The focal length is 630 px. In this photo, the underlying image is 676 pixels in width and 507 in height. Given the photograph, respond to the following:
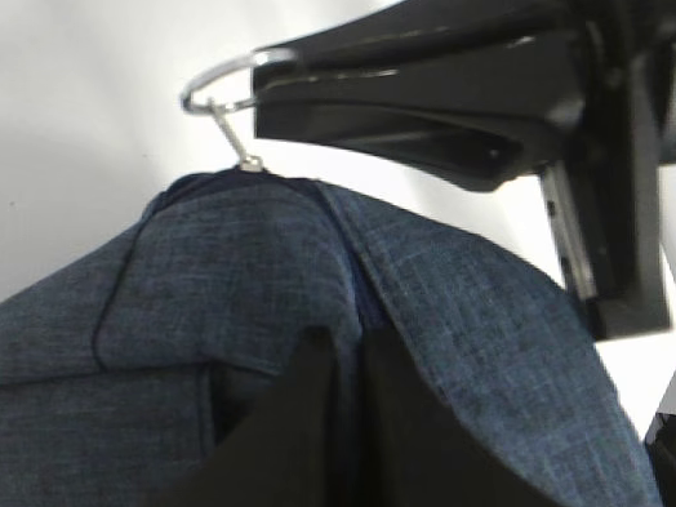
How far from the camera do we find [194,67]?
12.14 inches

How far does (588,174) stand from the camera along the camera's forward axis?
0.505 ft

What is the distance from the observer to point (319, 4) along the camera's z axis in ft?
1.209

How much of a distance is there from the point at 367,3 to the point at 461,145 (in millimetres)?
263

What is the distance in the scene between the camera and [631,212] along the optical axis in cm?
14.3

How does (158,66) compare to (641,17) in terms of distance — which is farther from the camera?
(158,66)

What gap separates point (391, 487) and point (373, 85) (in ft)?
0.339

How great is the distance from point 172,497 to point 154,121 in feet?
0.827

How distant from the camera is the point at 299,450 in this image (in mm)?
78

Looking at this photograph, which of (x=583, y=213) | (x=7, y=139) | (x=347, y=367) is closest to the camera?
(x=347, y=367)

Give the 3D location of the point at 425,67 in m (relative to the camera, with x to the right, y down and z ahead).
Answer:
(0.021, -0.044, 0.150)

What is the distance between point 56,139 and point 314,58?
15.9 cm

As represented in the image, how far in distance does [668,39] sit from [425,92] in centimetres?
5.3

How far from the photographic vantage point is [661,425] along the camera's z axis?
1339mm

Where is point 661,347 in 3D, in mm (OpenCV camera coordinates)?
(311, 90, 622)

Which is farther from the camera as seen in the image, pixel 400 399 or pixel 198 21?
pixel 198 21

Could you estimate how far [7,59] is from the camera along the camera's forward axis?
0.832ft

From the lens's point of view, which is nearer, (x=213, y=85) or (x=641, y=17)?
(x=641, y=17)

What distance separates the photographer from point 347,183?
0.369 metres

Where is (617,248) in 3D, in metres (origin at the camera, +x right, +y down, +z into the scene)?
(0.065, -0.001, 0.148)

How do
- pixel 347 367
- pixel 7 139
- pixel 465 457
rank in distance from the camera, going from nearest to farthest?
1. pixel 465 457
2. pixel 347 367
3. pixel 7 139

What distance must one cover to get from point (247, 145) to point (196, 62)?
0.155 ft

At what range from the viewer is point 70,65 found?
270 millimetres
